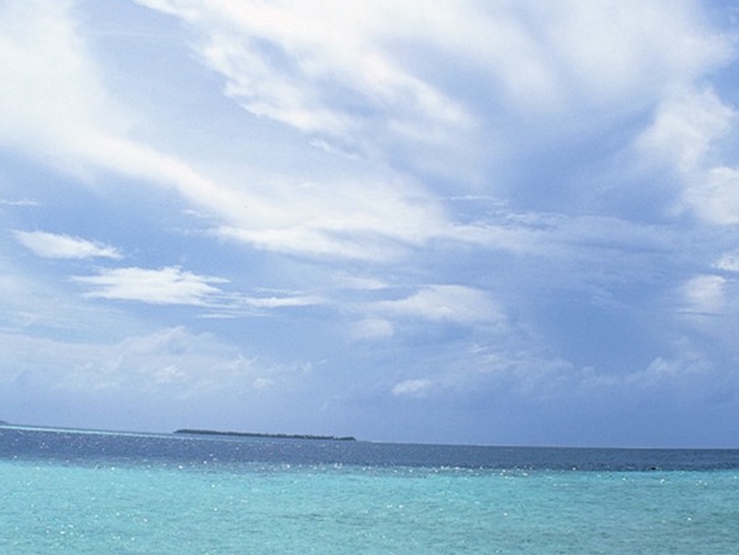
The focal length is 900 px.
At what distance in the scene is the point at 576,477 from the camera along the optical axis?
51.8 m

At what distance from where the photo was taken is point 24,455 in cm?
6306

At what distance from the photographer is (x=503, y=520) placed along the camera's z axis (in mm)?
23897

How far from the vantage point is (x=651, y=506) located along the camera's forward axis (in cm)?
2882

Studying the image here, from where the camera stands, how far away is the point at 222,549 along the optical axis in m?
17.4

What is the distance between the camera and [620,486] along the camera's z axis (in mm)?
41931

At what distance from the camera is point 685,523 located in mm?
22687
